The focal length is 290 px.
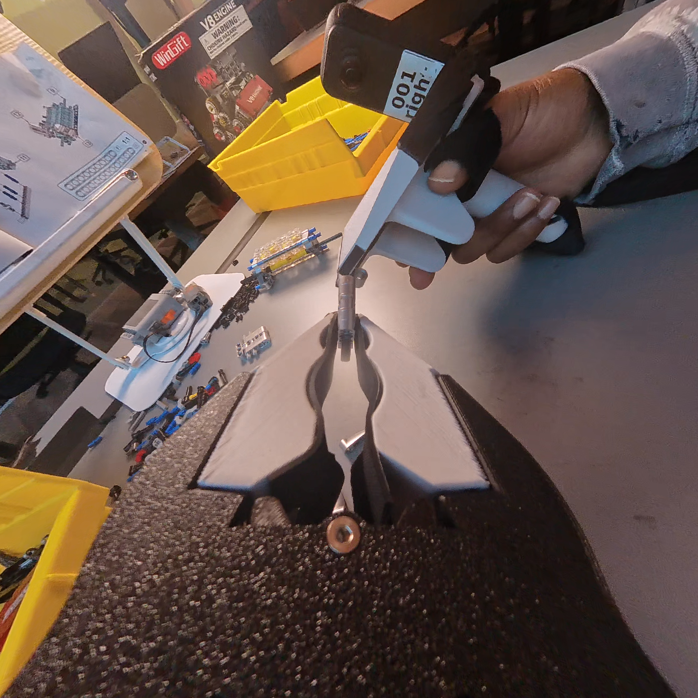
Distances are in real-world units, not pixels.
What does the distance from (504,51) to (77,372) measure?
2628 mm

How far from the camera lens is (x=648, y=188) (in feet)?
0.685

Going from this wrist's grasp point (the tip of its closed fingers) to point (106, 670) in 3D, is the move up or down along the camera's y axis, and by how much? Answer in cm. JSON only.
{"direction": "down", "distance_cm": 5.6}

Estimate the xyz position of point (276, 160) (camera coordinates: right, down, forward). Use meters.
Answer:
(-0.102, -0.267, 0.415)

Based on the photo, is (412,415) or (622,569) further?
(622,569)

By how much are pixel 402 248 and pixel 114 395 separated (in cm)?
43.1

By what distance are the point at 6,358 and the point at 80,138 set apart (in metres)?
2.182

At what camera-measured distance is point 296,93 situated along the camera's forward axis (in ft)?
1.742

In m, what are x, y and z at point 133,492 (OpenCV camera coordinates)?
(-0.046, 0.030, 0.062)

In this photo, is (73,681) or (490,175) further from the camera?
(490,175)

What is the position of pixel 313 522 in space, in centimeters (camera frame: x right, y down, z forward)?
(-2.2, 10.8, 18.3)

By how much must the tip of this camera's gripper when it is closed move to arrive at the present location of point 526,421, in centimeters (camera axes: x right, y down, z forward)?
(10.1, 5.6, 1.3)

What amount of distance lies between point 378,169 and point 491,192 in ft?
0.896

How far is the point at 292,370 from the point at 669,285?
22.5cm

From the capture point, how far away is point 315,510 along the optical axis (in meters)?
0.186

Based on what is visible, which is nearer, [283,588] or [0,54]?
[283,588]

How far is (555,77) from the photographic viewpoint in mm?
165

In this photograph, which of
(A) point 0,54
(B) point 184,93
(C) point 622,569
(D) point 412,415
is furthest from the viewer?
(B) point 184,93

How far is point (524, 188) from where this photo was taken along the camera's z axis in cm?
17.2

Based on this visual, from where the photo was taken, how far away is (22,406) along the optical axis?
245.4cm

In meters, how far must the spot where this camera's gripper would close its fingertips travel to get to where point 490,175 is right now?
0.134

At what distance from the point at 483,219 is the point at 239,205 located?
61.5cm

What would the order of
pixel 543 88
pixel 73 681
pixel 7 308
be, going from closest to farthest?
1. pixel 73 681
2. pixel 543 88
3. pixel 7 308

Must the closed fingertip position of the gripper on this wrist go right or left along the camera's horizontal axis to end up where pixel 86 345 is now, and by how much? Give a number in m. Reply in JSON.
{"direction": "left", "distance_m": 0.314}

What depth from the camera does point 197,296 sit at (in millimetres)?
403

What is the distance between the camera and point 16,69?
0.289 meters

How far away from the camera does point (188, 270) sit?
1.842ft
